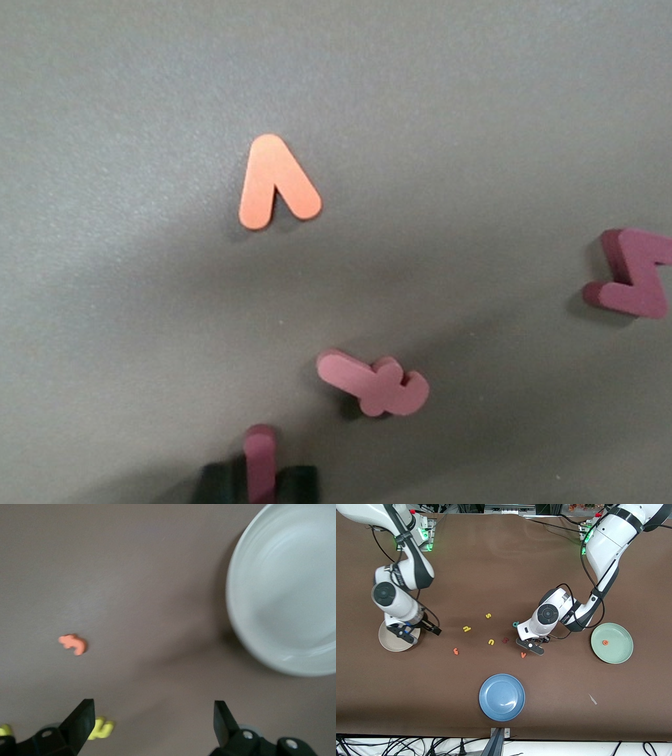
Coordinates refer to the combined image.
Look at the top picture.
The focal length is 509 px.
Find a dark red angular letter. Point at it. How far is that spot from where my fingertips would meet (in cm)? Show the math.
Where the fingertips would meet: at (260, 496), depth ≈ 16.4 cm
Dark red angular letter: at (635, 274), depth ≈ 14.8 cm
Ahead = object depth − fingertip depth = 14.8 − 16.4 = -1.6 cm
Right of the fingertips ≈ 11.1 cm
Down from the fingertips ≈ -7.1 cm
Total distance = √(ahead² + right² + down²) = √((-1.6)² + 11.1² + (-7.1)²) = 13.3 cm
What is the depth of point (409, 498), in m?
0.160
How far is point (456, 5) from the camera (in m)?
0.140
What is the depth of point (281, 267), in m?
0.148
